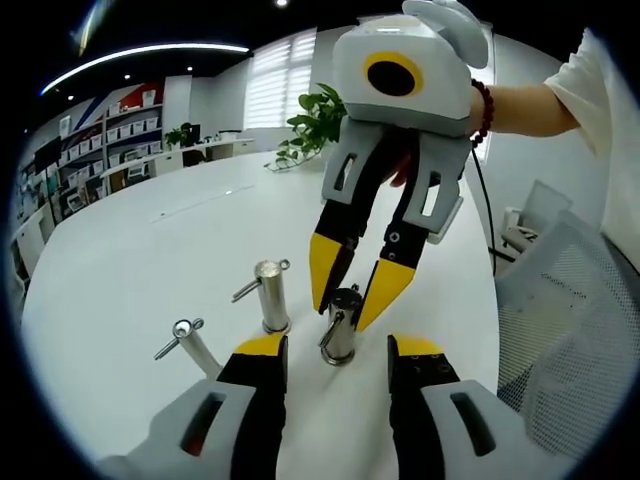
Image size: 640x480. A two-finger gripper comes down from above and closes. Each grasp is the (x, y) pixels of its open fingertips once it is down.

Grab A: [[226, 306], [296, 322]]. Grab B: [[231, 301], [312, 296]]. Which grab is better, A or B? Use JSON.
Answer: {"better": "A", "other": "blocked"}

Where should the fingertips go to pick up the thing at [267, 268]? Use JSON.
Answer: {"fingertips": [[246, 281], [292, 328]]}

